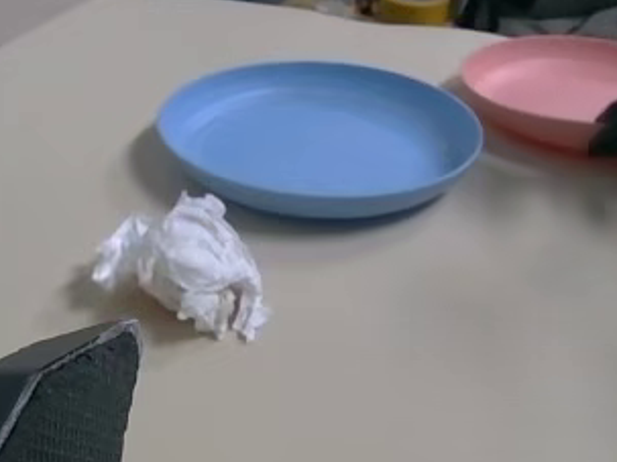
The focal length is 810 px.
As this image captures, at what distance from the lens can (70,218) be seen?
16.18 inches

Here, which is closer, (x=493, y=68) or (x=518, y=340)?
(x=518, y=340)

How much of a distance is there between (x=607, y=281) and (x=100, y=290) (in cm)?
23.8

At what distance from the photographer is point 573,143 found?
497 millimetres

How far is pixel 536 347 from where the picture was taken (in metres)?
0.337

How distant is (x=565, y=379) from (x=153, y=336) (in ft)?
0.556

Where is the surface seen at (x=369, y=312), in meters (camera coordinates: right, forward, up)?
(0.027, 0.353, -0.037)

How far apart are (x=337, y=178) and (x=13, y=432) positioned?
1.274 ft

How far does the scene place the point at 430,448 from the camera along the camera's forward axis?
0.285 metres

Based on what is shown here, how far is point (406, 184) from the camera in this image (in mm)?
452

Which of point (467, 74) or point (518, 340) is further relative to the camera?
point (467, 74)

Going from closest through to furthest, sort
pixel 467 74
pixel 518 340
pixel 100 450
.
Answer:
1. pixel 100 450
2. pixel 518 340
3. pixel 467 74

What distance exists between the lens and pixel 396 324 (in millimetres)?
347

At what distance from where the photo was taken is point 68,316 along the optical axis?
1.125 feet

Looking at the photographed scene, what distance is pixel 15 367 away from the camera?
79 mm

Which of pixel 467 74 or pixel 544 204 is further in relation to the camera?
pixel 467 74

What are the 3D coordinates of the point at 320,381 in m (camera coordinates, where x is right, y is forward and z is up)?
(0.005, 0.314, -0.060)

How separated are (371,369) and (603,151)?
0.251 m

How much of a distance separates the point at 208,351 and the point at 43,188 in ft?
0.544

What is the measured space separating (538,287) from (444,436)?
116 millimetres

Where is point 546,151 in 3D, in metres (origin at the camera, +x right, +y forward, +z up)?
(0.153, 0.511, 0.050)

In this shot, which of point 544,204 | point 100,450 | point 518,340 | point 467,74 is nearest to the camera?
point 100,450

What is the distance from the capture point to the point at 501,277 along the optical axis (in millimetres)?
382
